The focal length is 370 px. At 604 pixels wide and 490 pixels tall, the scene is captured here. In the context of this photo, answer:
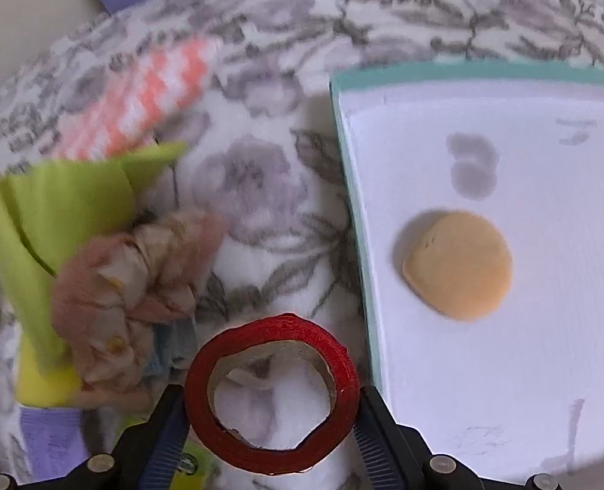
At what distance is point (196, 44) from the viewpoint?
146mm

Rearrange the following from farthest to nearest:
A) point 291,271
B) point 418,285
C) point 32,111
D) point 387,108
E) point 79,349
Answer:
point 32,111, point 387,108, point 291,271, point 418,285, point 79,349

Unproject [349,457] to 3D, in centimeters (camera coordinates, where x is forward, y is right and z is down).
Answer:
(14.2, 2.3, 9.2)

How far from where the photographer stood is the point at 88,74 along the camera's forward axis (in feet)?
1.04

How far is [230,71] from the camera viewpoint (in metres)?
0.25

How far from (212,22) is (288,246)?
24.7 cm

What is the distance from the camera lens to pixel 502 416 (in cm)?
13.3

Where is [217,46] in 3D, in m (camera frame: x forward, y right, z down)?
(0.148, -0.036, -0.092)

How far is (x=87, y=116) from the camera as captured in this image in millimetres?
168

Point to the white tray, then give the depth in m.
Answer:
(356, 210), 0.157 m

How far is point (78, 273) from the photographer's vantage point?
119 millimetres

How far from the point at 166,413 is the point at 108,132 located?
0.13 m

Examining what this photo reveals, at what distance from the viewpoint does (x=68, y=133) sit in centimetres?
16.7

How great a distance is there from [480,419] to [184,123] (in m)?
0.25

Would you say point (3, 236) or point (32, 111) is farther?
point (32, 111)

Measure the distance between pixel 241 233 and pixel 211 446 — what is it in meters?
0.12

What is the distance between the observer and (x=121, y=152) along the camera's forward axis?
15.5 centimetres

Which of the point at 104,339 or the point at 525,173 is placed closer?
the point at 104,339

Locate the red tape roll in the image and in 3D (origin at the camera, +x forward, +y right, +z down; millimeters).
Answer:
(270, 393), at (160, -14, 69)
